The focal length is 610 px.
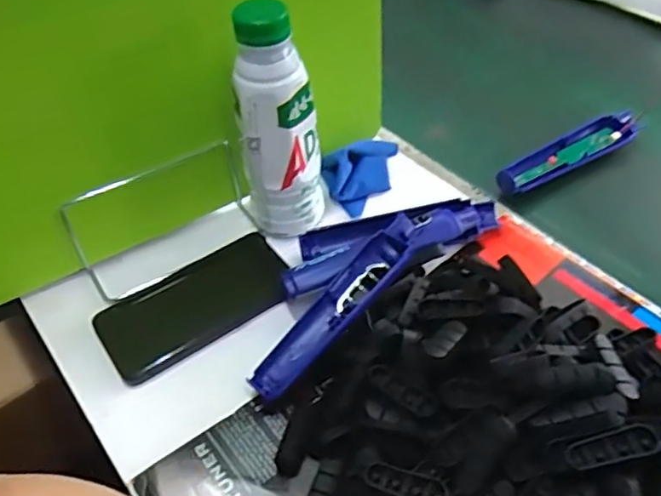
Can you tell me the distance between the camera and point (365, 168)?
0.588 metres

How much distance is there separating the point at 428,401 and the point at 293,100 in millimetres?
236

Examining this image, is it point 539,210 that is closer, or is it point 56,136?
point 56,136

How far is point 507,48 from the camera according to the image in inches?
31.44

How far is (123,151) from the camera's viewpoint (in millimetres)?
561

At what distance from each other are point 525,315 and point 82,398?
32.0 cm

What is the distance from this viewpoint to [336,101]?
61.7 cm

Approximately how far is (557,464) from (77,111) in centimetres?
43.7

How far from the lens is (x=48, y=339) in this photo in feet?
1.583

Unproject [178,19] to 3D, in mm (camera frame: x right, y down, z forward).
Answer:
(-108, -163, 432)

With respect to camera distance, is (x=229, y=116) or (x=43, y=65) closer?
(x=43, y=65)

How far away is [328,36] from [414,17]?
40.9 centimetres

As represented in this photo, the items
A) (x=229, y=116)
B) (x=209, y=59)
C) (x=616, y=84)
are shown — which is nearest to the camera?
(x=209, y=59)

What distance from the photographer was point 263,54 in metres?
0.428

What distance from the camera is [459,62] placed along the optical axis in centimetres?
77.2

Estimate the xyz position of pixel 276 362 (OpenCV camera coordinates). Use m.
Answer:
(-0.040, 0.084, 0.448)

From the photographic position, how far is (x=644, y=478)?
32.9 cm

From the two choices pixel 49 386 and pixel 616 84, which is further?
pixel 49 386

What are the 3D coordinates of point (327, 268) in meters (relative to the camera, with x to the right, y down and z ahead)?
(-0.002, 0.016, 0.481)

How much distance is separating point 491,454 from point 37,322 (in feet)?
1.200

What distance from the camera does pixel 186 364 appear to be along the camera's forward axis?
1.526 feet

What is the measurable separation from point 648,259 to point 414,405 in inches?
13.75

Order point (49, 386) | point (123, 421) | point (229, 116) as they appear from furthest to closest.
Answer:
1. point (49, 386)
2. point (229, 116)
3. point (123, 421)
